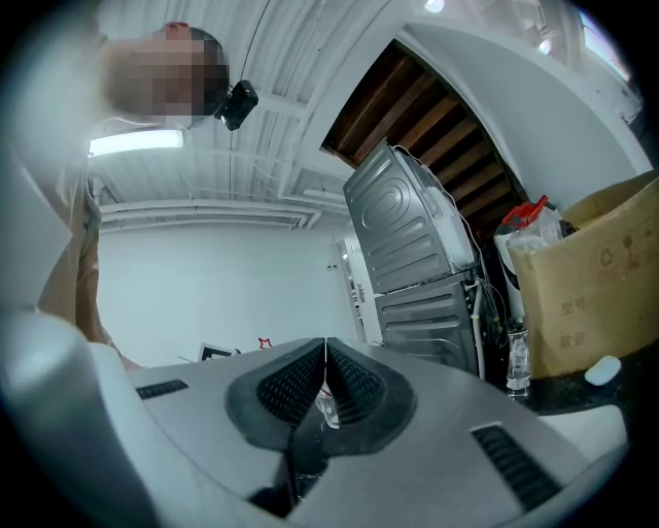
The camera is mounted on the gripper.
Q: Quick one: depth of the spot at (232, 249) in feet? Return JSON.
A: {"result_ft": 6.7}
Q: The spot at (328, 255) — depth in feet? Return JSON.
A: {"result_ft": 8.8}
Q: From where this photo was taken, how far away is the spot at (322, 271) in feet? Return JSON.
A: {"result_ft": 8.3}
